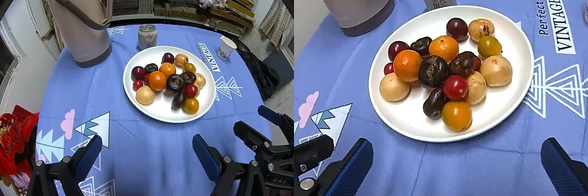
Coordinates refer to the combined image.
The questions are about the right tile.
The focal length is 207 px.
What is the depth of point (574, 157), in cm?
22.2
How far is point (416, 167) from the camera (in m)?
0.257
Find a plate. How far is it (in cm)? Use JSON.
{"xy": [409, 124], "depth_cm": 27.9}
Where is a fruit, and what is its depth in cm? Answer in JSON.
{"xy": [446, 73], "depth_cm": 26.4}
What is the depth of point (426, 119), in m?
0.287
